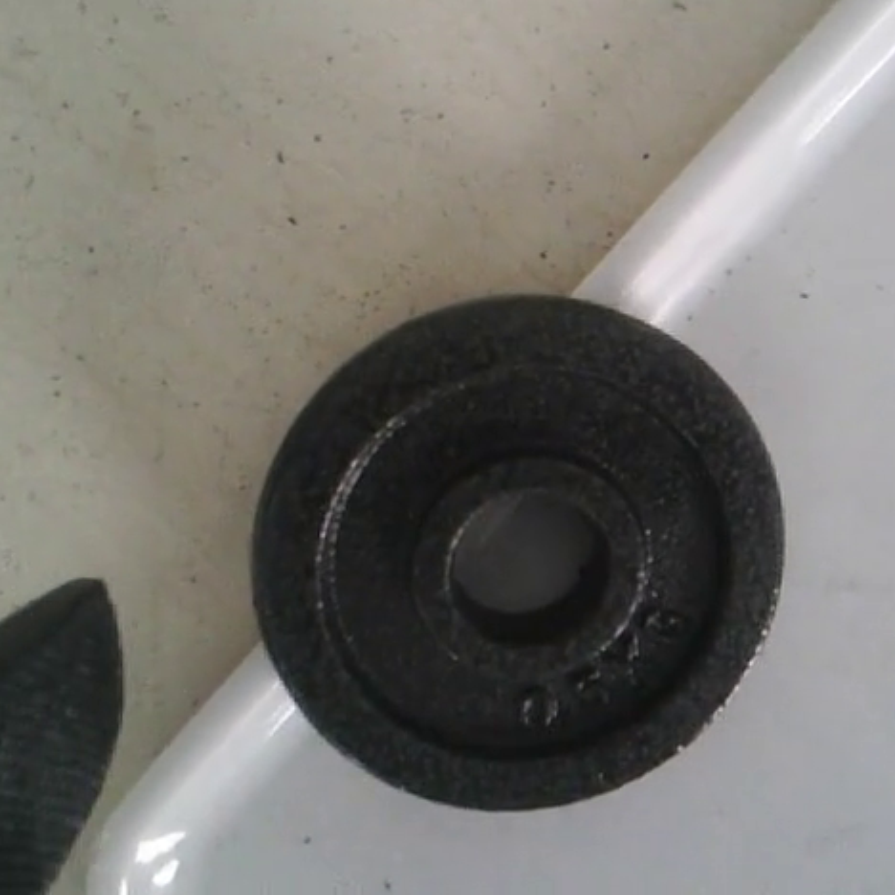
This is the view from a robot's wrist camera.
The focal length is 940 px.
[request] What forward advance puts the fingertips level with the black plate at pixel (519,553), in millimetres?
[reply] 51 mm.
